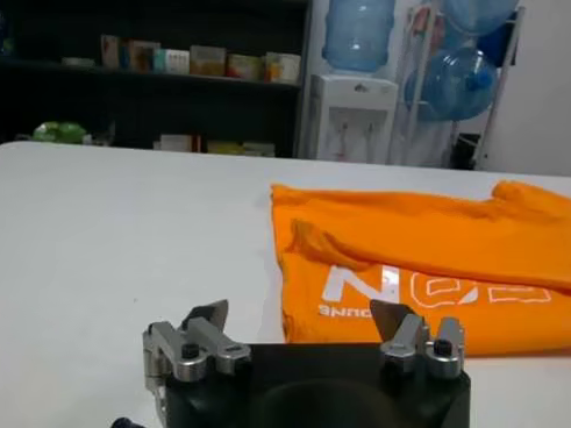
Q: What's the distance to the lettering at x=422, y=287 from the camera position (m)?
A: About 0.3 metres.
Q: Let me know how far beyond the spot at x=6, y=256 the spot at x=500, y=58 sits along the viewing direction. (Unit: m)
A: About 1.2 metres.
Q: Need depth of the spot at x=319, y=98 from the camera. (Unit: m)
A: About 1.5 metres.
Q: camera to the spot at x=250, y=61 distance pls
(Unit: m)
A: About 1.7 metres.
